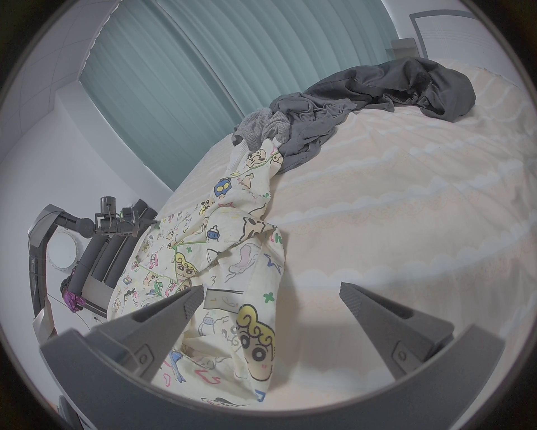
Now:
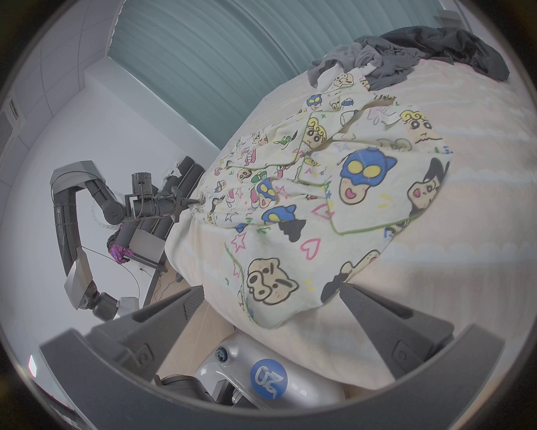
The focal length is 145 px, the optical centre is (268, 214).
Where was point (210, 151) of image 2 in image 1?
[164, 194]
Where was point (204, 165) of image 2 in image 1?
[158, 209]
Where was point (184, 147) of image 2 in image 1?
[137, 189]
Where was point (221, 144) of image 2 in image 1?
[176, 188]
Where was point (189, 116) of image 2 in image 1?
[145, 157]
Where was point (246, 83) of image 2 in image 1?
[198, 129]
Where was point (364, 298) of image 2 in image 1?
on the gripper
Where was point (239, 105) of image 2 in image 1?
[192, 151]
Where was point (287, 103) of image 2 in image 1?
[213, 172]
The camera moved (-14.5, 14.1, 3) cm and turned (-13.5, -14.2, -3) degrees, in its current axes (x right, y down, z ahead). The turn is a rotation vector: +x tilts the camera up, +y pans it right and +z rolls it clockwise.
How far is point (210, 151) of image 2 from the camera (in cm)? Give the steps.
Match in image 1: (164, 194)
Lens distortion: too large to triangulate
Depth by eye ≈ 212.2 cm
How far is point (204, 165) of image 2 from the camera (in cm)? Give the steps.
Match in image 1: (158, 209)
Lens distortion: too large to triangulate
Depth by eye ≈ 207.0 cm
